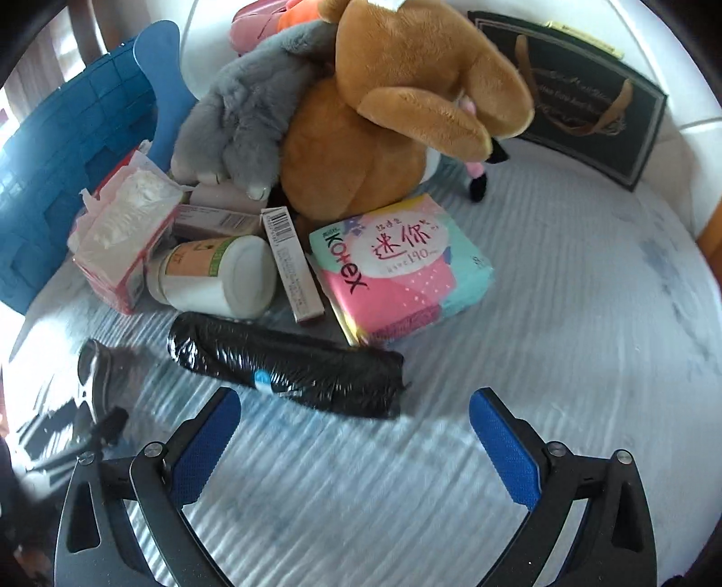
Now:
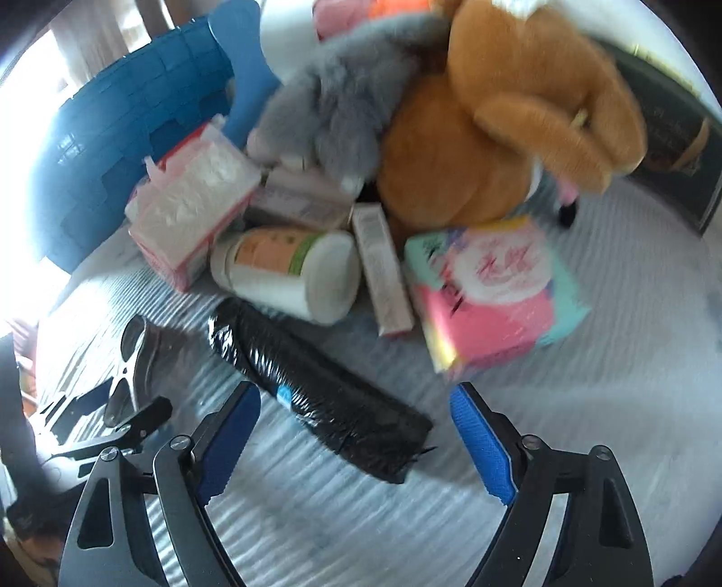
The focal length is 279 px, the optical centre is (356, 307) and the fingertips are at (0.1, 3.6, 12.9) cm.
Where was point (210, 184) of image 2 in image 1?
[139, 205]
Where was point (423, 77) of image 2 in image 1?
[316, 83]
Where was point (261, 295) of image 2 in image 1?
[189, 300]
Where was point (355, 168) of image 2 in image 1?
[258, 175]
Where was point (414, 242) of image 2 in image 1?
[317, 233]
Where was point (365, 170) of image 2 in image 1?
[268, 176]
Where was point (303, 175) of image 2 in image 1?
[218, 189]
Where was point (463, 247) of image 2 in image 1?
[361, 230]
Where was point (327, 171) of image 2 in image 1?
[235, 181]
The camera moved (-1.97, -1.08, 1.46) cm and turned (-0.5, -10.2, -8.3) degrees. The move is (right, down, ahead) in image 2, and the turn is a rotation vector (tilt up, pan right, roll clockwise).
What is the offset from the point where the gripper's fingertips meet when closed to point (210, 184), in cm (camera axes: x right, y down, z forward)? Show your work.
Same point in image 1: (139, 205)
Lens distortion: too large to triangulate
Estimated depth ≈ 14.6 cm
Right of the camera ≈ -9.2 cm
Down from the camera ≈ -7.8 cm
From the fingertips = (right, down, depth) − fingertips = (-9.2, -7.8, 14.6) − (0.1, 3.6, 12.9) = (-9.3, -11.4, 1.7) cm
If I closed now, would that point be between the fingertips? no
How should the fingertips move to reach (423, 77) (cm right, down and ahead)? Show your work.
Same point in image 1: (316, 83)
Lens distortion: too large to triangulate
Estimated depth ≈ 11.1 cm
Right of the camera ≈ 3.7 cm
Down from the camera ≈ -12.6 cm
From the fingertips = (right, down, depth) − fingertips = (3.7, -12.6, 11.1) − (0.1, 3.6, 12.9) = (3.6, -16.2, -1.8) cm
If I closed now, would that point be between the fingertips? no
